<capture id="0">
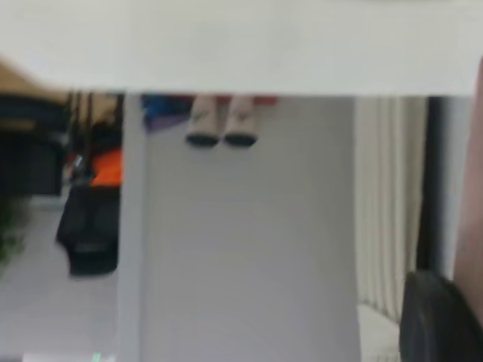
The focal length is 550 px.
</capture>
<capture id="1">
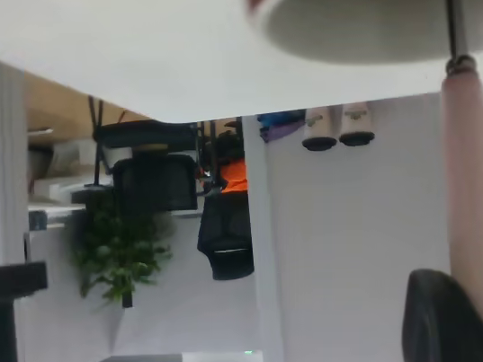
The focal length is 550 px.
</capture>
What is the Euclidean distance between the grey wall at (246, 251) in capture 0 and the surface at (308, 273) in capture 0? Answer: Roughly 0.7 ft in a straight line.
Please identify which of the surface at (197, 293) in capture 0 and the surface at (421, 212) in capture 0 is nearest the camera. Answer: It looks like the surface at (421, 212) in capture 0 is nearer.
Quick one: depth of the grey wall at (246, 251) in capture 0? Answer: About 5.6 ft.
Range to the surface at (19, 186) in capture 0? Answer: Approximately 9.8 ft.
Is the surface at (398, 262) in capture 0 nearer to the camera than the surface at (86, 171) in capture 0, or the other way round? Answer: the surface at (398, 262) in capture 0
